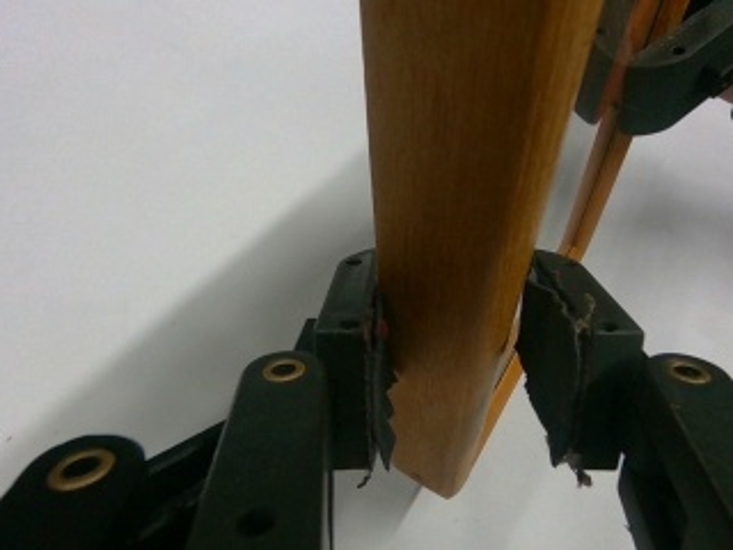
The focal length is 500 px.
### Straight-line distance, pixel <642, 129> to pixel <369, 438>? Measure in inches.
4.4

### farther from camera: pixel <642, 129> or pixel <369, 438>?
pixel <642, 129>

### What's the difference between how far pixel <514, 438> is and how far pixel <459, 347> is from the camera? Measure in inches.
3.8

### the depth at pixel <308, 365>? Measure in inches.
2.9

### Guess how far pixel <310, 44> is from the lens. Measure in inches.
12.9

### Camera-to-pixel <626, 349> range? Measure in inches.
2.8

